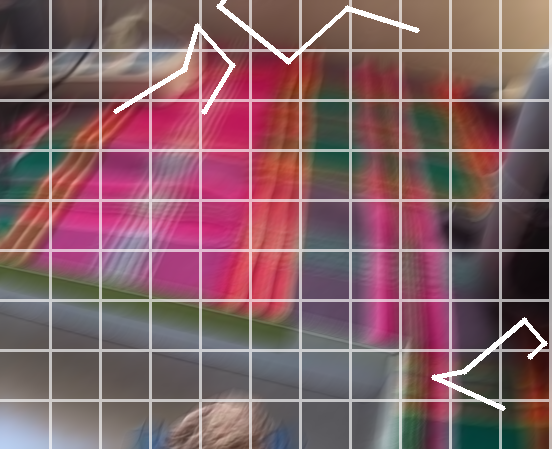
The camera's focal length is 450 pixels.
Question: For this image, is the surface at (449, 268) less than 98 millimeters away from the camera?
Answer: No.

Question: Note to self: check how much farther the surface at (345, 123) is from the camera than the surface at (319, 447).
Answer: ~185 millimeters.

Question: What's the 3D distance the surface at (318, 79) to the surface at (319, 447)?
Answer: ~325 millimeters.

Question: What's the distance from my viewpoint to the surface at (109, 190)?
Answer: ~252 millimeters.

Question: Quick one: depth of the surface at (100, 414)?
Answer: ~149 millimeters.

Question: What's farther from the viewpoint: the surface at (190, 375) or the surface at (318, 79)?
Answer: The surface at (318, 79).

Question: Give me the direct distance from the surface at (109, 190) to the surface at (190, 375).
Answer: ~134 millimeters.

